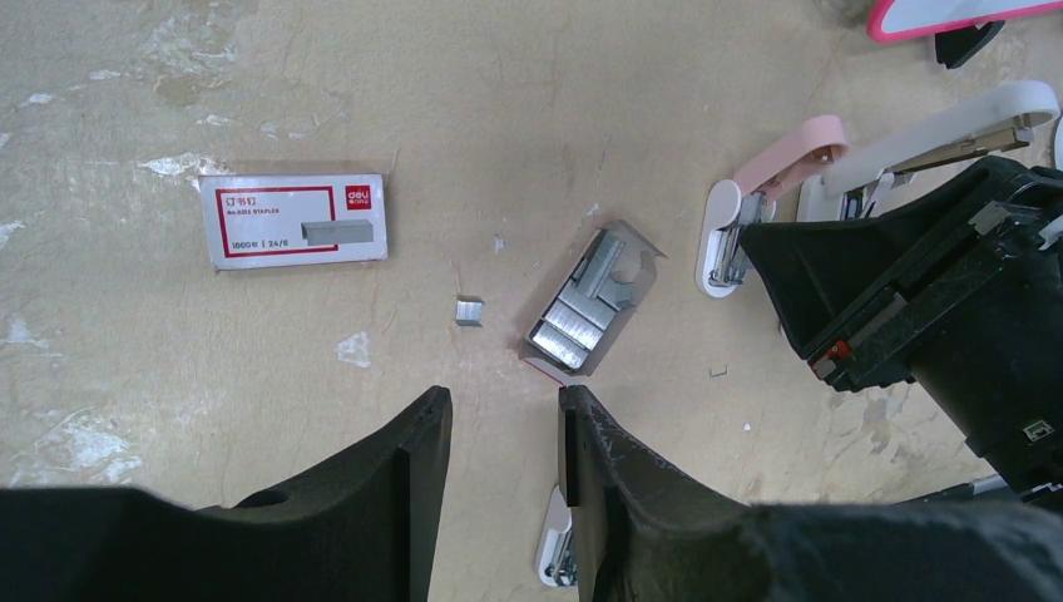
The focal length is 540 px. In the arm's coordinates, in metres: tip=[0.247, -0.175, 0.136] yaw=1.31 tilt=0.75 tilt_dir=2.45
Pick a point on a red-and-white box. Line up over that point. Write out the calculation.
Red-and-white box: pixel (286, 220)
Spot straight below the gripper: (429, 317)
Gap right in the image ≈ -0.060 m
Gap up in the image ≈ 0.047 m
Image right, in the arm's axes = (cos(yaw), sin(yaw)) = (cos(1.31), sin(1.31)) = (0.258, 0.966)
Image up, in the arm's axes = (-sin(yaw), cos(yaw)) = (-0.966, 0.258)
Move = gap right · image right + gap up · image up = -0.060 · (0.258, 0.966) + 0.047 · (-0.966, 0.258) = (-0.061, -0.046) m
New position = tip + move = (0.247, -0.175) + (-0.061, -0.046) = (0.186, -0.221) m
Length of the move = √((-0.061)² + (-0.046)²) = 0.076 m
Lined up before moving (within 0.02 m)? 0.076 ≥ 0.02, so no
